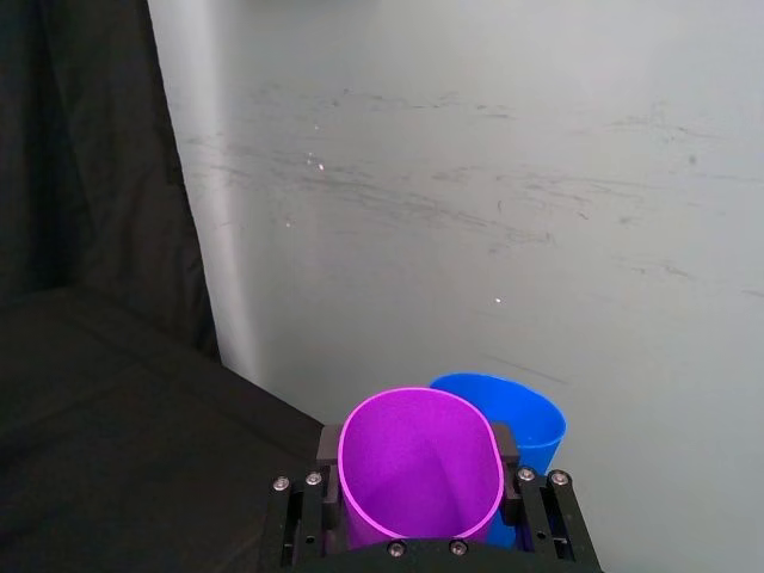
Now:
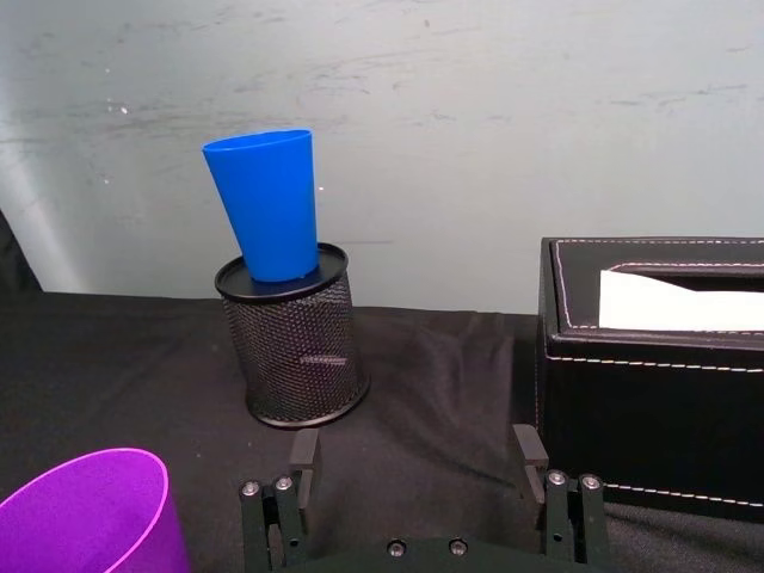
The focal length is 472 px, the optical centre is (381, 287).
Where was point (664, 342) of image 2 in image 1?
out of view
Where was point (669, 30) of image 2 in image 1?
out of view
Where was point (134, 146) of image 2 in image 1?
[321, 201]
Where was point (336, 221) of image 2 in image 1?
[504, 337]
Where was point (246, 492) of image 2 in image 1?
on the gripper
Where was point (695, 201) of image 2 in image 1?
out of view
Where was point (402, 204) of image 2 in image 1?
[590, 349]
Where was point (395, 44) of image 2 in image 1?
[639, 174]
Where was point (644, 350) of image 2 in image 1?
out of view
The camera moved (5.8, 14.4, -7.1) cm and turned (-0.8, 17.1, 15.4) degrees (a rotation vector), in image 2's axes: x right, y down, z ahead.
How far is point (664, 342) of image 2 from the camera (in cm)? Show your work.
Match in image 1: out of view, so can't triangulate
Estimated depth: about 18.7 cm
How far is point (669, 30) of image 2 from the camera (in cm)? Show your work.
Match in image 1: out of view, so can't triangulate
Estimated depth: about 53.4 cm
